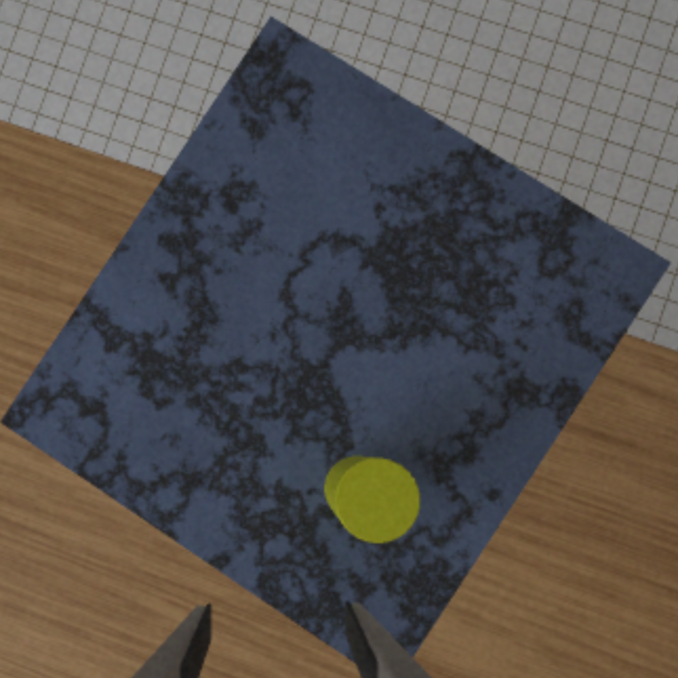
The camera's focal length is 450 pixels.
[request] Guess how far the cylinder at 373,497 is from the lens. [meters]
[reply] 0.218 meters
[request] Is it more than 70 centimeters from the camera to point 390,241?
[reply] no
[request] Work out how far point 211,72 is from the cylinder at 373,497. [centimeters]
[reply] 109.1 centimeters
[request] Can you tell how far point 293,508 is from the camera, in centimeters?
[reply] 27.8 centimeters
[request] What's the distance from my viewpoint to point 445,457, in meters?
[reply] 0.297 meters
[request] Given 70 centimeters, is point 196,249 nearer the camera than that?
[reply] yes
